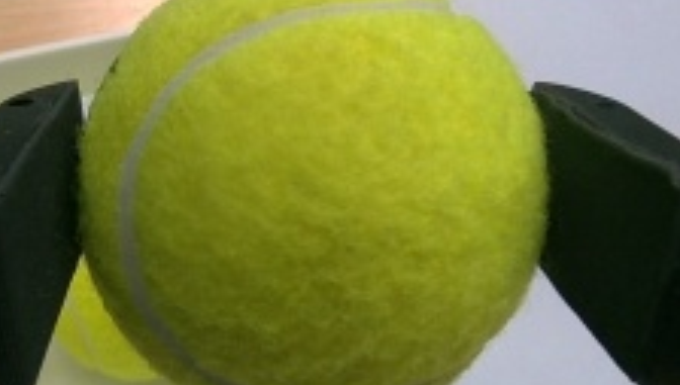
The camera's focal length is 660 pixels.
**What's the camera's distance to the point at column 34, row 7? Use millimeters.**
372 mm

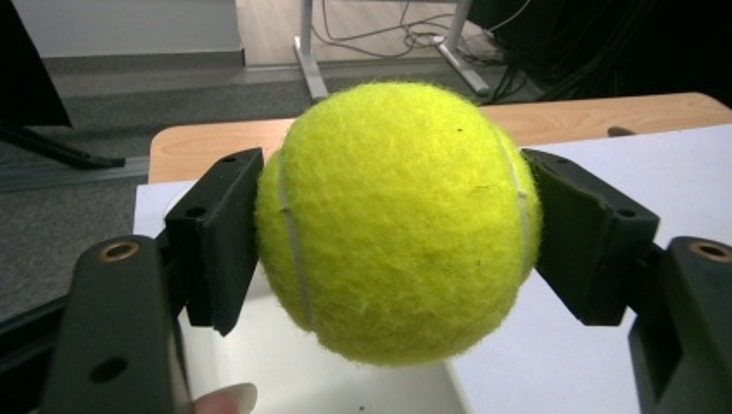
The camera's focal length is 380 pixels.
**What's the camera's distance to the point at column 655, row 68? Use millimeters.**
1353 mm

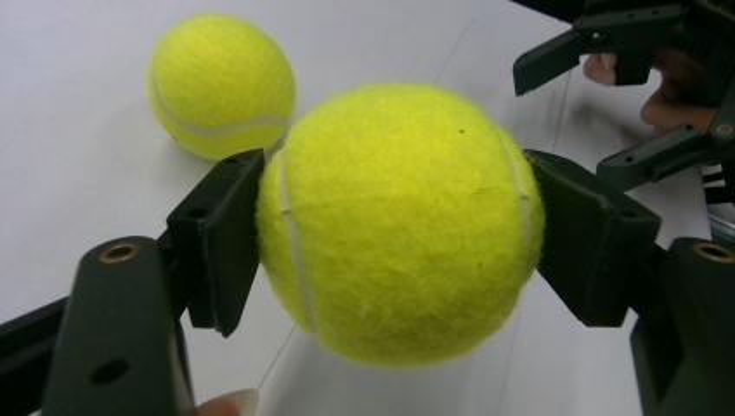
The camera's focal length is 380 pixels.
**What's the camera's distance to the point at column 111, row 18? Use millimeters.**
245 mm

